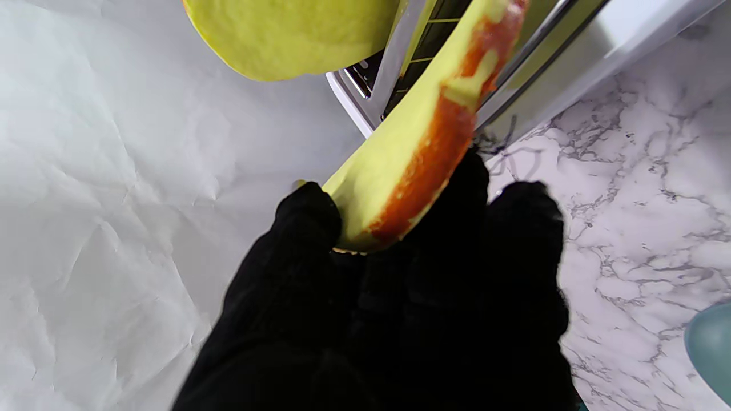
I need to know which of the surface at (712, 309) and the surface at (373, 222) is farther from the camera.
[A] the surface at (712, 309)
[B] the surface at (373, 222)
A
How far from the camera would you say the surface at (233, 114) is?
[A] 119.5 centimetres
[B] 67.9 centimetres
B
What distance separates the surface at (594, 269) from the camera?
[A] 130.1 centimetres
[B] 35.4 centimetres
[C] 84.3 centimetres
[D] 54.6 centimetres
B
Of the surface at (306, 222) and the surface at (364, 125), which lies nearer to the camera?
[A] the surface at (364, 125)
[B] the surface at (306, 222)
B
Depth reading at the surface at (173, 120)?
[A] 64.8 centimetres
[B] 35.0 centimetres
A
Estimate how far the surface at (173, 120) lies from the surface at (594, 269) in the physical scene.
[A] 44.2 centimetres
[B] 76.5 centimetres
B
